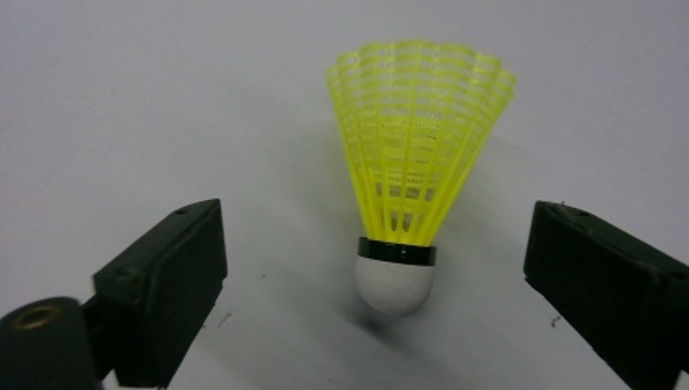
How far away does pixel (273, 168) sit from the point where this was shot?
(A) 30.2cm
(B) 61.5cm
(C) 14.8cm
C

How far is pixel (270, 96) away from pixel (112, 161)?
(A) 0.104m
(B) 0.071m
B

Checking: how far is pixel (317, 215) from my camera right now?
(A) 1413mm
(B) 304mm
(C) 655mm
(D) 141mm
D

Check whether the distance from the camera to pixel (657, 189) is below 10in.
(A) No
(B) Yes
B

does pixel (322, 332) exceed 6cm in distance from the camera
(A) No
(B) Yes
B

